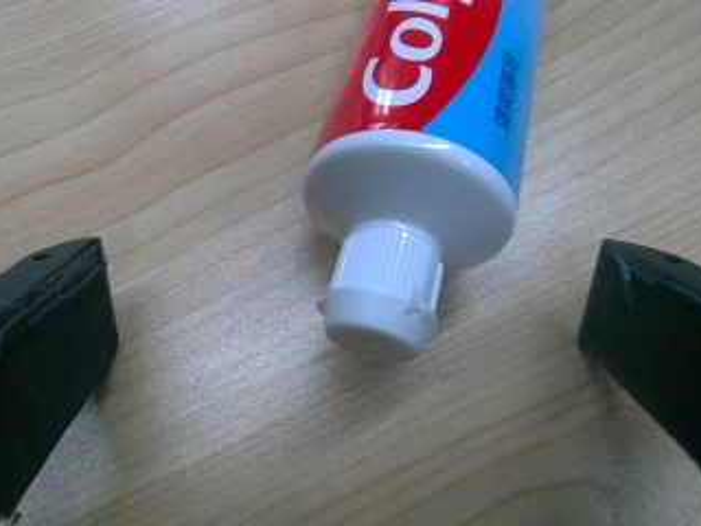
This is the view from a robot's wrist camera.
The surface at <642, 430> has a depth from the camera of 0.096 m.
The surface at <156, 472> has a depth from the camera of 0.086 m.
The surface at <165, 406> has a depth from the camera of 0.090 m.
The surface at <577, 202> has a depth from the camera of 0.115 m.
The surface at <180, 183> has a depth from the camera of 0.109 m.
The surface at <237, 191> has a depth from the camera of 0.109 m.
